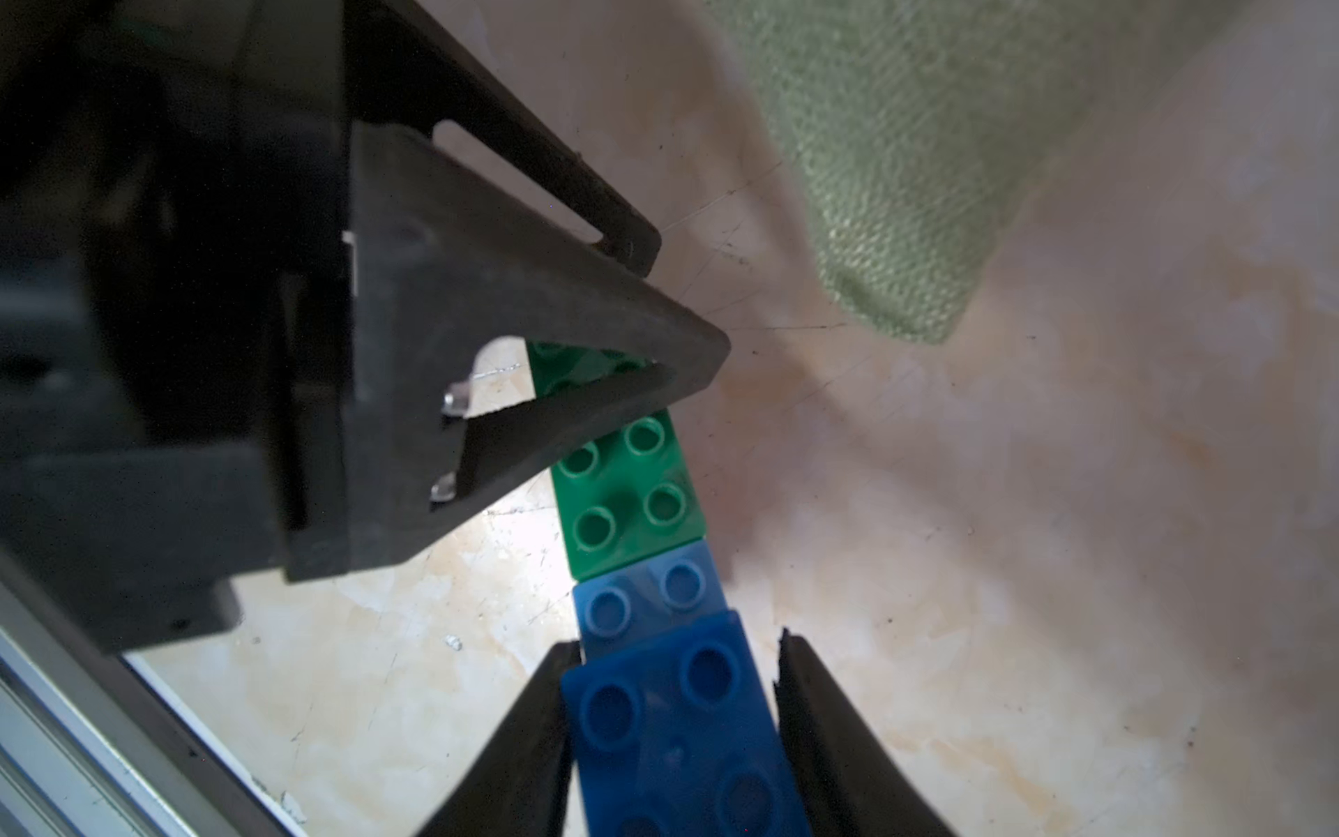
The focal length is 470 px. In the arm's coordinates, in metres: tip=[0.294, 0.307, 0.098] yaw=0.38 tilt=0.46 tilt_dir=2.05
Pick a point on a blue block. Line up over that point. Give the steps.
Blue block: pixel (676, 742)
Spot straight below the gripper: (676, 680)
Offset right in the image ≈ 0.001 m
Offset up in the image ≈ -0.001 m
Image right, in the arm's axes = (cos(yaw), sin(yaw)) = (cos(0.38), sin(0.38)) = (0.929, 0.371)
Image up, in the arm's axes = (-sin(yaw), cos(yaw)) = (-0.371, 0.929)
Move = offset right × image right + offset up × image up = 0.001 × (0.929, 0.371) + (-0.001) × (-0.371, 0.929) = (0.001, -0.001) m
Target = tip + move = (0.294, 0.307) + (0.001, -0.001) = (0.295, 0.306) m
Distance to move = √(0.001² + (-0.001)²) = 0.001 m
Lined up to begin with (within 0.02 m)? 0.001 < 0.02, so yes
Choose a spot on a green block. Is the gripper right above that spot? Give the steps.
Green block: pixel (630, 513)
Spot straight below the gripper: (676, 680)
Offset right in the image ≈ -0.012 m
Offset up in the image ≈ 0.030 m
Image right, in the arm's axes = (cos(yaw), sin(yaw)) = (cos(0.38), sin(0.38)) = (0.929, 0.371)
Image up, in the arm's axes = (-sin(yaw), cos(yaw)) = (-0.371, 0.929)
Move = offset right × image right + offset up × image up = -0.012 × (0.929, 0.371) + 0.030 × (-0.371, 0.929) = (-0.022, 0.023) m
Target = tip + move = (0.294, 0.307) + (-0.022, 0.023) = (0.272, 0.330) m
Distance to move = √((-0.022)² + 0.023²) = 0.032 m
Lined up (within 0.02 m)? 0.032 ≥ 0.02, so no
